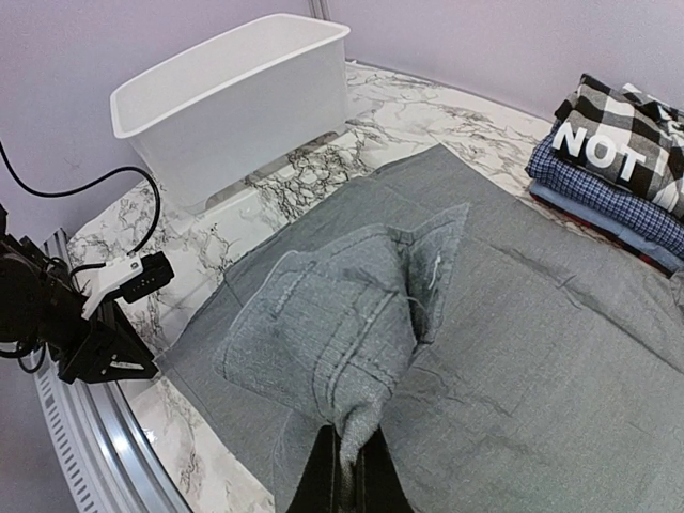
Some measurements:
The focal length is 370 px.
Q1. What distance separates the surface at (309,322) from the camera? A rough figure will do.
A1. 0.09 meters

Q2. What distance separates the surface at (622,103) from the camera? A rough figure will do.
A2. 0.33 meters

Q3. What distance separates the surface at (369,70) from the camera? A rough figure will do.
A3. 0.72 meters

